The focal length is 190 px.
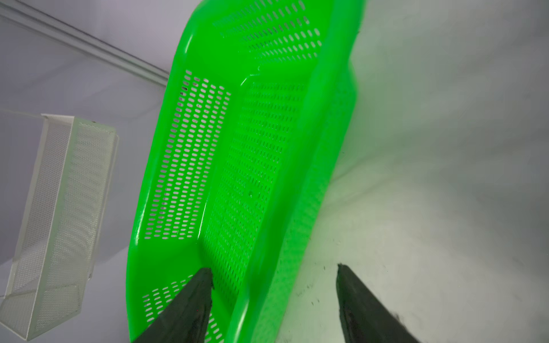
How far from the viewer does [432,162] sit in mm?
126

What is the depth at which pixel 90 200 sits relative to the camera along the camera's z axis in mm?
342

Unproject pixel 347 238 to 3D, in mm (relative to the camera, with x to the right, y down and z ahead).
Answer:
(63, 56, 158)

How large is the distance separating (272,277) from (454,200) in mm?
117

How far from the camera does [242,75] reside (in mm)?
282

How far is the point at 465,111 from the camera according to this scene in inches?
4.65

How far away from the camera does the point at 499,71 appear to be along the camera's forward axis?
0.11 metres

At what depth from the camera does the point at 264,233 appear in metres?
0.09

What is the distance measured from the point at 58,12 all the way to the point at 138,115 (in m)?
0.21

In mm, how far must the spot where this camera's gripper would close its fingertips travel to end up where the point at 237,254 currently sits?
171

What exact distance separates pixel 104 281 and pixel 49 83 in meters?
0.43

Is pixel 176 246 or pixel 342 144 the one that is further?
pixel 176 246

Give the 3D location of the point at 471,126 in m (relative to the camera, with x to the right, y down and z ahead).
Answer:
(0.120, -0.022, 0.115)

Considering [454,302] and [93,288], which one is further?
[93,288]

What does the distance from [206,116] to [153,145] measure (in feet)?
0.26

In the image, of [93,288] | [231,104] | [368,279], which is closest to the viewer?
[368,279]

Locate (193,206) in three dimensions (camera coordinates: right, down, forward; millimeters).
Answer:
(-122, 59, 302)

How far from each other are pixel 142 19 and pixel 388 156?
1.457 ft

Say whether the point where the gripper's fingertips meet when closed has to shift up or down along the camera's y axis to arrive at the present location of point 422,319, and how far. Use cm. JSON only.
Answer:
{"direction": "down", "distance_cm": 3.9}

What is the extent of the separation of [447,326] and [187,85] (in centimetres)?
32.0

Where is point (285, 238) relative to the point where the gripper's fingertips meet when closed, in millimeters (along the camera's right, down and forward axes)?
(8, -18, -3)

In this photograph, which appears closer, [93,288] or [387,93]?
[387,93]

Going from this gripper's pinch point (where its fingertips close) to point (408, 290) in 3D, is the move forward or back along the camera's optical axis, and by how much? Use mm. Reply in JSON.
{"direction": "forward", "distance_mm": 32}

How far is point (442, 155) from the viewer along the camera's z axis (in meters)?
0.12

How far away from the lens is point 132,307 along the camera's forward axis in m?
0.24

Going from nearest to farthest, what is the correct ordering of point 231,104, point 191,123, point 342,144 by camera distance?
point 342,144 < point 191,123 < point 231,104

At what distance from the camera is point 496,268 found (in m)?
0.10
